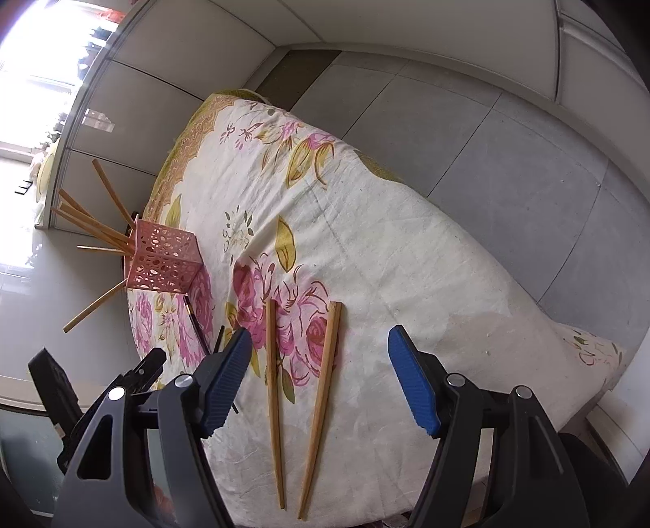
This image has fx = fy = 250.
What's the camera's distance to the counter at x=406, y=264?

about 15.2 centimeters

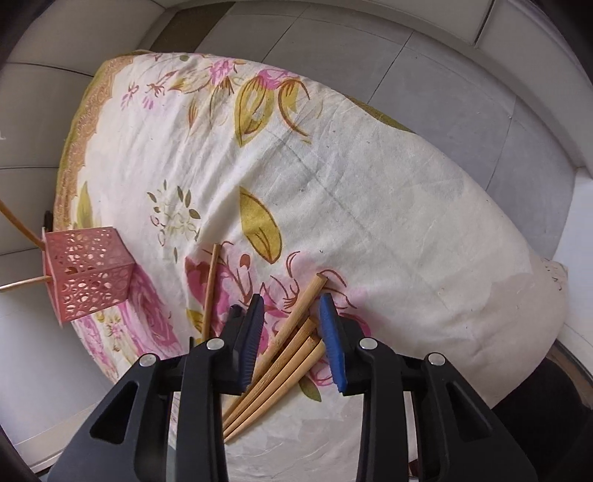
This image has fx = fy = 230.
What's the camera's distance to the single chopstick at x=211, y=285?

about 16.2 centimeters

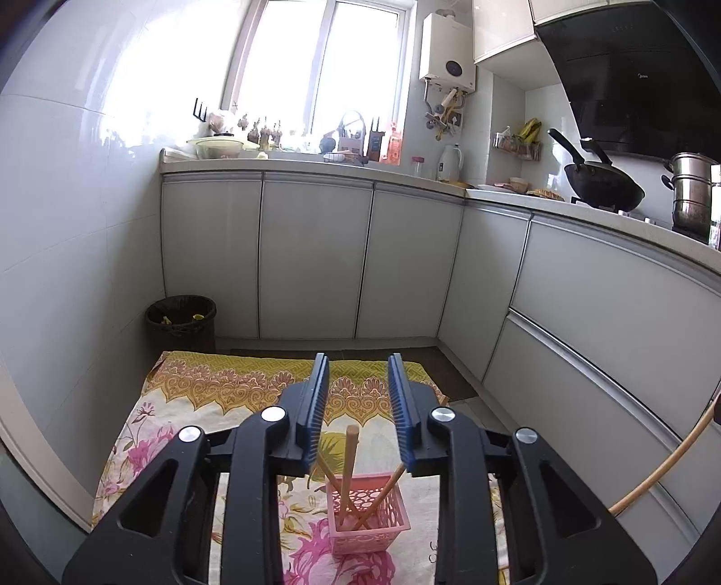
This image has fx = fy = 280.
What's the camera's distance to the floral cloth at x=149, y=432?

about 31.3 centimeters

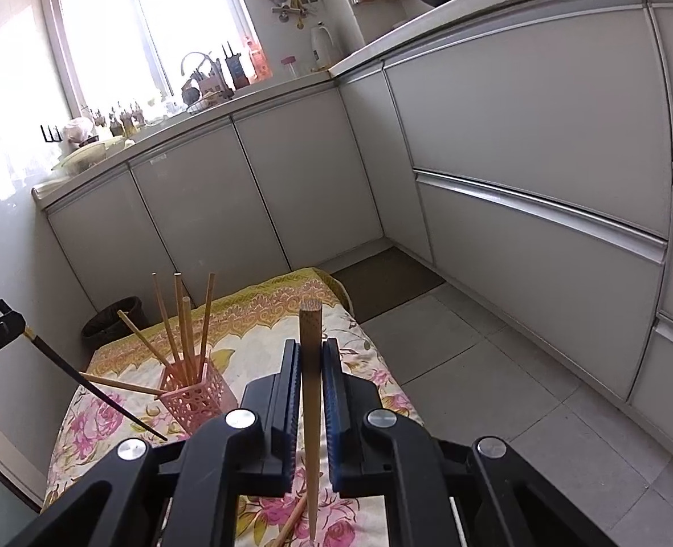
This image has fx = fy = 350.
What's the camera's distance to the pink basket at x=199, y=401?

about 40.0 centimeters

